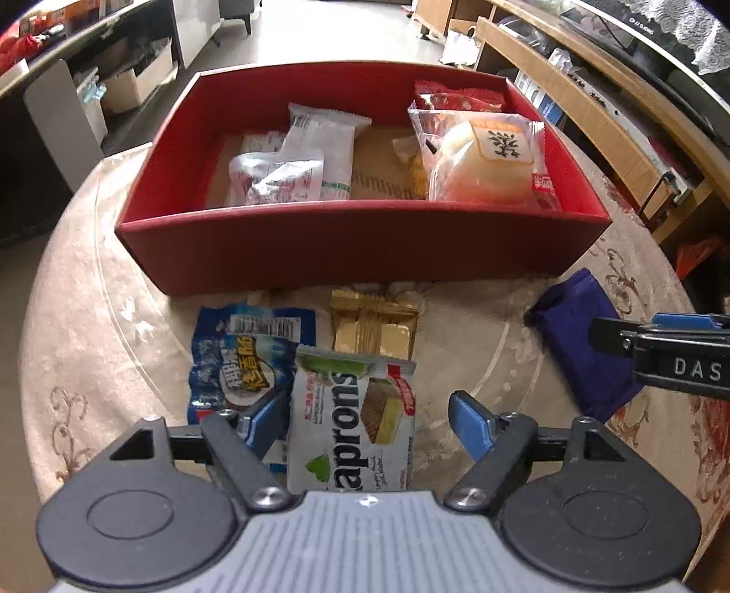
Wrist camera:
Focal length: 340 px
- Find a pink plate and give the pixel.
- There isn't a pink plate in this view.
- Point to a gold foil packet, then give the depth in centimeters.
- column 374, row 326, 19 centimeters
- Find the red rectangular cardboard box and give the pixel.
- column 361, row 249
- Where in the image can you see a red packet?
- column 459, row 96
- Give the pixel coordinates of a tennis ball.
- This image doesn't seem to have a tennis ball in it.
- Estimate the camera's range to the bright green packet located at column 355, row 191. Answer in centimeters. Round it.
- This photo doesn't show any bright green packet.
